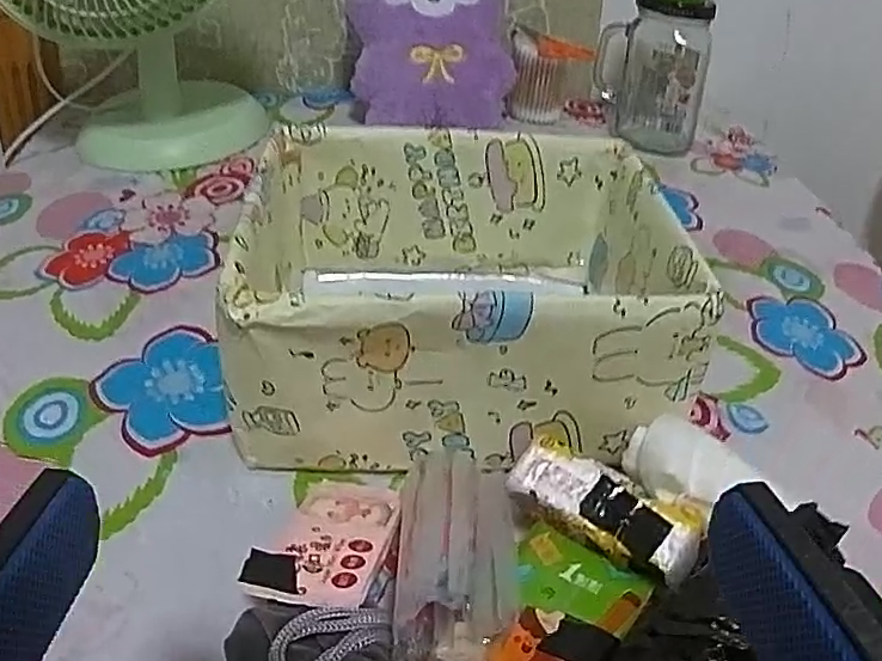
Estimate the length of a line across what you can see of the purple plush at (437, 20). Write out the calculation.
Real span ~ 14.0 cm
Endpoints: (347, 25), (505, 18)
Span in pixels = sqrt((505 - 347)**2 + (25 - 18)**2) = 158 px
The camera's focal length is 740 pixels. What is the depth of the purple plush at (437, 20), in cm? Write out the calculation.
Distance = focal length * real span / span in pixels = 740 * 14.0 / 158 = 65.6 cm
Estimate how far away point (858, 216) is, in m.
0.86
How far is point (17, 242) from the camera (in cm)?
47.6
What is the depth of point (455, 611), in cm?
22.9
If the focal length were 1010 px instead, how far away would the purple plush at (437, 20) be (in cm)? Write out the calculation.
Distance = focal length * real span / span in pixels = 1010 * 14.0 / 158 = 89.5 cm
